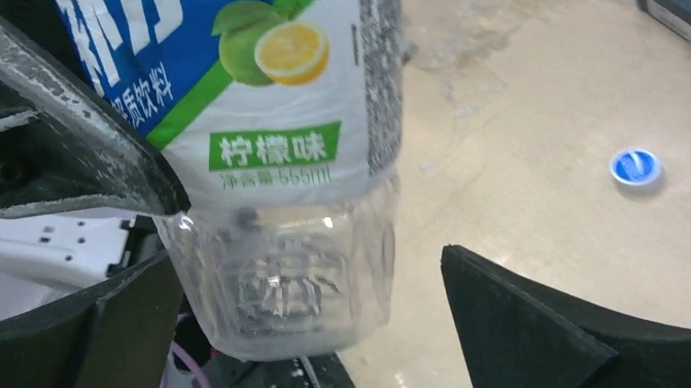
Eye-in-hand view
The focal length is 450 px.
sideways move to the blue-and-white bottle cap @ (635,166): 22.6 cm to the right
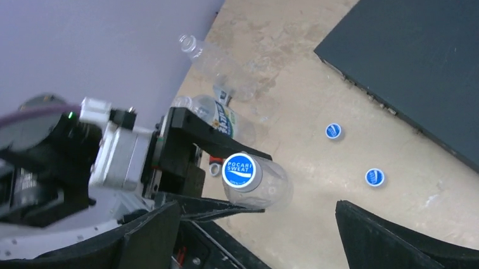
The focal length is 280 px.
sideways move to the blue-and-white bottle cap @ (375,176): 18.7 cm to the right
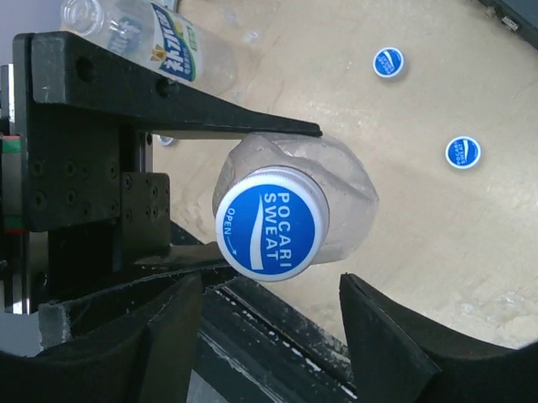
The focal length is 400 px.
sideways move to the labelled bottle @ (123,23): 12.0 cm to the left
